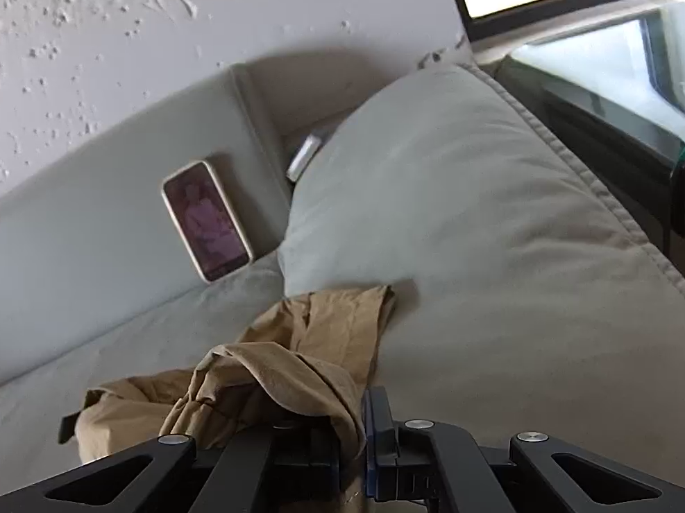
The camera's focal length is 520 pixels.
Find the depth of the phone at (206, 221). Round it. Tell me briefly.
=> Looks like 27 in.
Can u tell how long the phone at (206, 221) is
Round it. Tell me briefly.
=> close to 6 in
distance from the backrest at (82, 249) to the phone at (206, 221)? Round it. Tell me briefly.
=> Straight line: 9 in.
